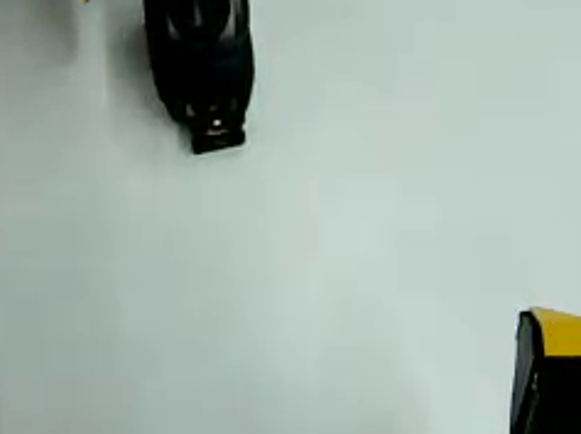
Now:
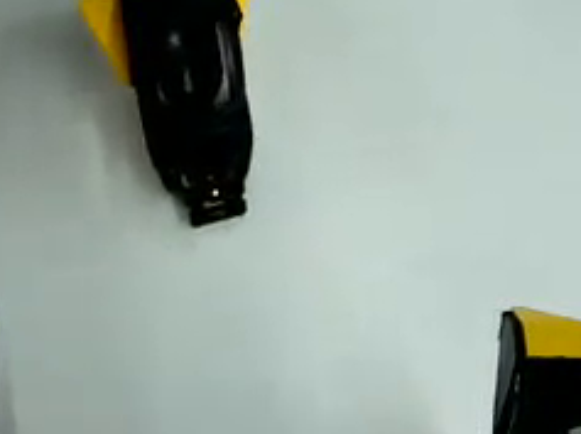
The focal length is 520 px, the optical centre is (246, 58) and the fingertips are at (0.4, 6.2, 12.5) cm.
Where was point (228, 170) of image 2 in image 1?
[231, 101]
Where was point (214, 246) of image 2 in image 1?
[212, 176]
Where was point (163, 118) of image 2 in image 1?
[170, 50]
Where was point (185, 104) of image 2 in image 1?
[193, 37]
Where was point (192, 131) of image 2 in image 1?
[198, 63]
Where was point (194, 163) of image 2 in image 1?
[199, 93]
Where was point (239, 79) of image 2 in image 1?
[244, 16]
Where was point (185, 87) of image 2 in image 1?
[194, 21]
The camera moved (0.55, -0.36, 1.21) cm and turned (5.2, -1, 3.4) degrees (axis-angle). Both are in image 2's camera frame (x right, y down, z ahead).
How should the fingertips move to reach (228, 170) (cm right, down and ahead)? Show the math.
Same point in image 1: (231, 101)
Lens distortion: too large to triangulate
Depth ≈ 20.5 cm
Right of the camera = (x - centre x) × depth / focal length = (228 - 246) × 20.5 / 520 = -0.7 cm
Down from the camera = (y - centre y) × depth / focal length = (170 - 58) × 20.5 / 520 = 4.4 cm
From the fingertips = (right, down, depth) - fingertips = (-0.7, 4.4, 20.5) - (0.4, 6.2, 12.5) = (-1.1, -1.8, 8.0) cm
Would the fingertips close on that exact spot? no
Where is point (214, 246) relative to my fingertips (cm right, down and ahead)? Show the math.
Same point in image 1: (212, 176)
Lens distortion: too large to triangulate
Depth ≈ 19.7 cm
Right of the camera ≈ -1.3 cm
Down from the camera ≈ 7.5 cm
From the fingertips = (right, down, depth) - fingertips = (-1.3, 7.5, 19.7) - (0.4, 6.2, 12.5) = (-1.7, 1.3, 7.2) cm
Would the fingertips close on that exact spot? no
